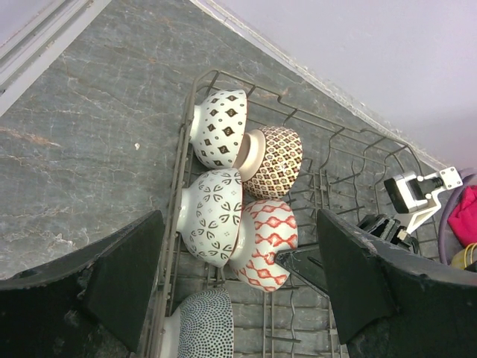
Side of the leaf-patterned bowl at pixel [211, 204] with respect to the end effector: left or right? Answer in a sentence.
Relative to the gripper, the leaf-patterned bowl at pixel [211, 204] is on the left.

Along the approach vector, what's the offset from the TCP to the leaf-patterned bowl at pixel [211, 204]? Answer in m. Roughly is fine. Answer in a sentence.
Along the tool axis, the leaf-patterned bowl at pixel [211, 204] sits beyond the tool tip by 0.09 m.

